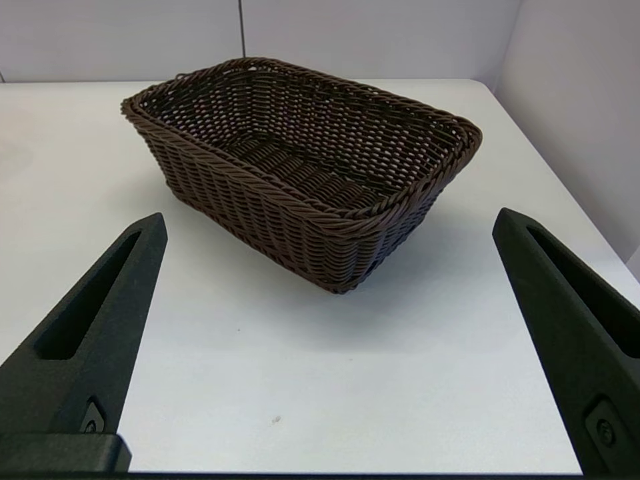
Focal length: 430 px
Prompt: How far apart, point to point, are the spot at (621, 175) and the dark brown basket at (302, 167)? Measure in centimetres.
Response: approx 35.2 centimetres

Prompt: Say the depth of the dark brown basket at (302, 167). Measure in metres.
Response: The depth is 0.537 metres.

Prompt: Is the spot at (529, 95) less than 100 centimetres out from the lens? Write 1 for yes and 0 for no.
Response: 1

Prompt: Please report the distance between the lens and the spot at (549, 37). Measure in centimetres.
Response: The spot at (549, 37) sits about 62.7 centimetres away.

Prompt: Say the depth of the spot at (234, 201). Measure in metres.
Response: Around 0.401 metres.

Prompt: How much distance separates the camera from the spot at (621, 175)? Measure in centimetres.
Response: I'd say 48.9 centimetres.

